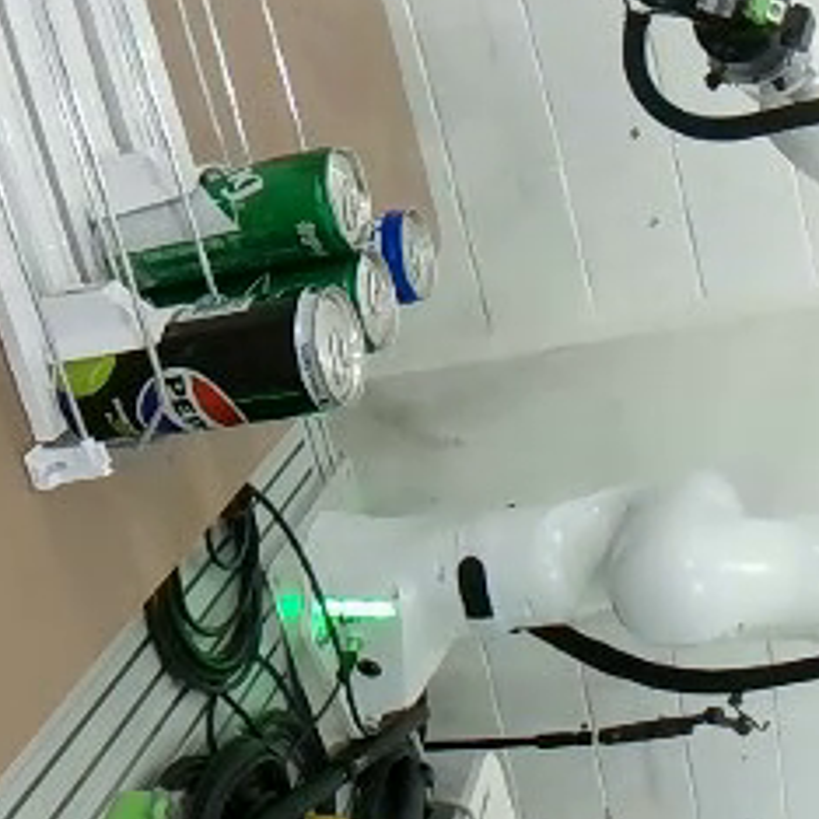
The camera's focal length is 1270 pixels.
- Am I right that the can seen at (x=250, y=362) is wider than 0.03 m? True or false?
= True
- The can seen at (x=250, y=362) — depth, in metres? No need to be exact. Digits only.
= 0.53
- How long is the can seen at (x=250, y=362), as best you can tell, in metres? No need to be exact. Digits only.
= 0.14
